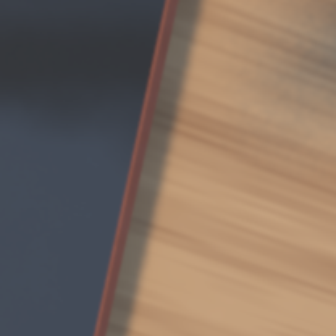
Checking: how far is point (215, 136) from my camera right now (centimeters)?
17.4 cm
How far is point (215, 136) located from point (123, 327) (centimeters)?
3.4 cm
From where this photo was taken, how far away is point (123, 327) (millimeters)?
181 mm
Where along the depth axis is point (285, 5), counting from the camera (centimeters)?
17.0 cm
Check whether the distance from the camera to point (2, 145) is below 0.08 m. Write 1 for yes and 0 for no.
0
